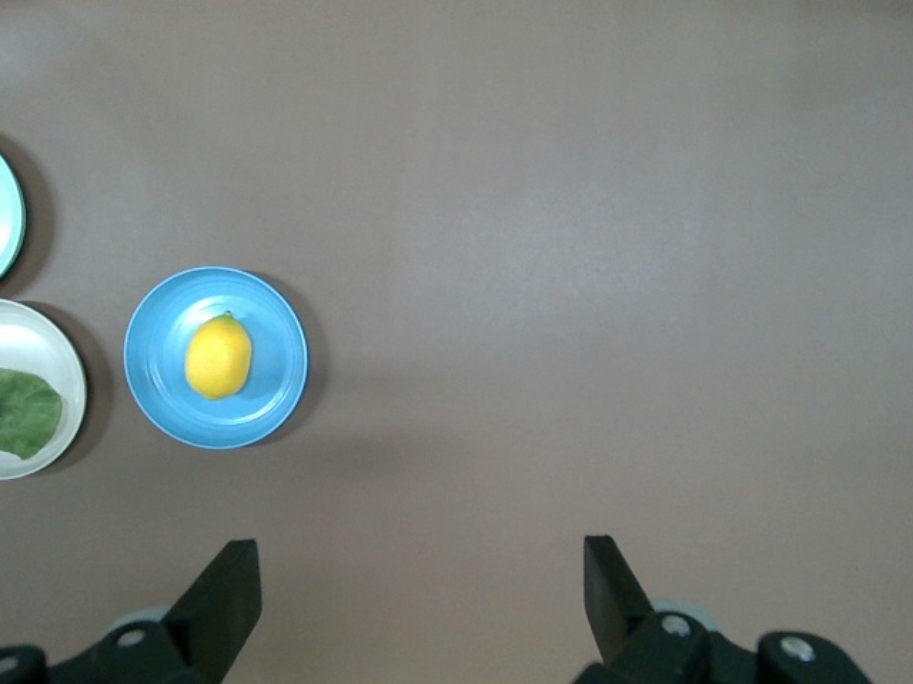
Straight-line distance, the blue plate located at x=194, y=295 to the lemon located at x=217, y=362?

Approximately 10.1 centimetres.

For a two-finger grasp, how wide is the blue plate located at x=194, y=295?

Looks like 20.2 centimetres.

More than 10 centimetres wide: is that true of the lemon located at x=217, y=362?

Nope.

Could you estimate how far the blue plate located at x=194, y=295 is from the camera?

Roughly 60.9 centimetres.

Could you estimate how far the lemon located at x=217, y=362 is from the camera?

55.8 centimetres from the camera.

